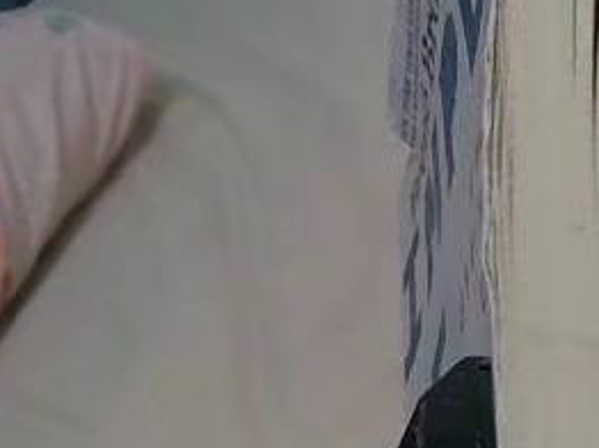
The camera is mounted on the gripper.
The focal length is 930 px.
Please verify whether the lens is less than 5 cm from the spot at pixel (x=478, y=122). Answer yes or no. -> No.
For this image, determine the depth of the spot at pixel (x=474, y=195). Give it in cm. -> About 10.3 cm.
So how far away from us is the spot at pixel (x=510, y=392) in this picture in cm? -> About 7.8 cm.
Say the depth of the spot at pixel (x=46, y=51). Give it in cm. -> About 75.4 cm.
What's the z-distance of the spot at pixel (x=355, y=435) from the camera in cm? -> About 47.7 cm.
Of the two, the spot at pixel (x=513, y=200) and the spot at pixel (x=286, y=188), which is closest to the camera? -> The spot at pixel (x=513, y=200).
